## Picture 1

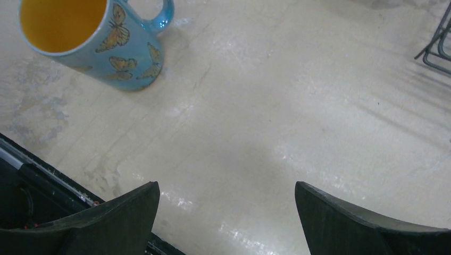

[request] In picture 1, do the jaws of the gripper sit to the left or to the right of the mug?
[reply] right
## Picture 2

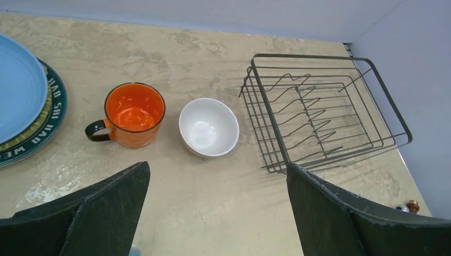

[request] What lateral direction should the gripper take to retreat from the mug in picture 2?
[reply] right
